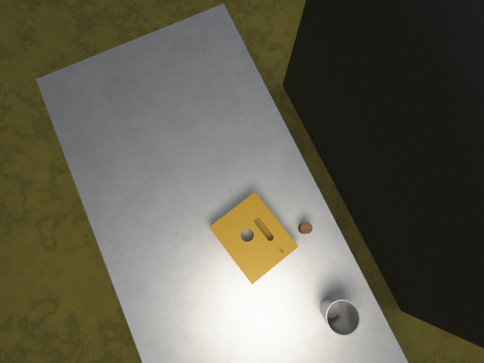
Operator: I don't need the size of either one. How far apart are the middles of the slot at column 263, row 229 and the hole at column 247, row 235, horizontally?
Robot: 1.6 inches.
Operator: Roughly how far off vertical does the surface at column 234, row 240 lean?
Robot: 90°.
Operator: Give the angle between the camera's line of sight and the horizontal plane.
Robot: 80°.
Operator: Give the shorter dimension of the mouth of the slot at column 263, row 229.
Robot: 0.6 inches.
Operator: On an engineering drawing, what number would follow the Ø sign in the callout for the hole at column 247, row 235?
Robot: 1.2 inches.
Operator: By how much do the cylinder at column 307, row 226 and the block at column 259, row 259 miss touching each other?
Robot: 1.1 inches.
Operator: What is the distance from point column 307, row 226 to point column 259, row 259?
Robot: 5.5 inches.
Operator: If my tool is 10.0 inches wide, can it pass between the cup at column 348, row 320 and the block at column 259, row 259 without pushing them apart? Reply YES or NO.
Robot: NO.
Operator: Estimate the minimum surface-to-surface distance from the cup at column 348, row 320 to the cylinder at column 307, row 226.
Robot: 5.9 inches.
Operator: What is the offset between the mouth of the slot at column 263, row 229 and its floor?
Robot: 0.8 inches.
